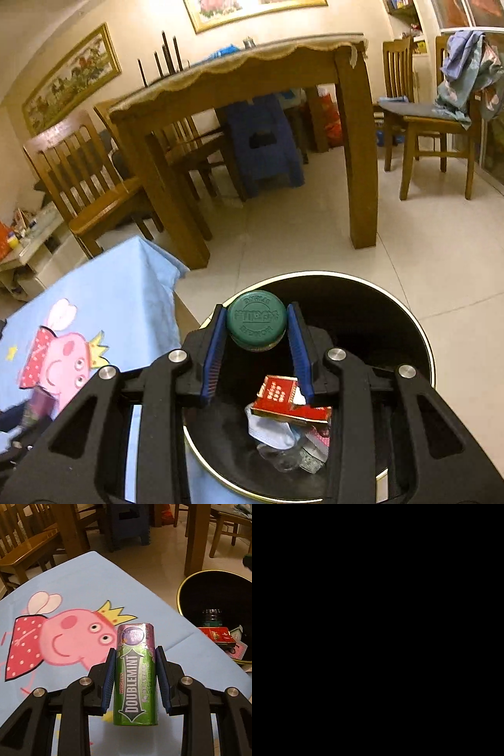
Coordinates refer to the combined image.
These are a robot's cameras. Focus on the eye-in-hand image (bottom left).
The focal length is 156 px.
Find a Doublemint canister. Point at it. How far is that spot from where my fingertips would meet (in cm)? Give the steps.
Where the fingertips would meet: pixel (134, 654), depth ≈ 13.1 cm
Doublemint canister: pixel (135, 674), depth ≈ 9.5 cm
Forward = object depth − fingertip depth = 9.5 − 13.1 = -3.6 cm
Right of the fingertips ≈ 0.1 cm
Down from the fingertips ≈ 0.4 cm
Total distance = √(forward² + right² + down²) = √((-3.6)² + 0.1² + 0.4²) = 3.6 cm
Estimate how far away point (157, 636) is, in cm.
19.9
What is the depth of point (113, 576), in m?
0.301
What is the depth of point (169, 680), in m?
0.079
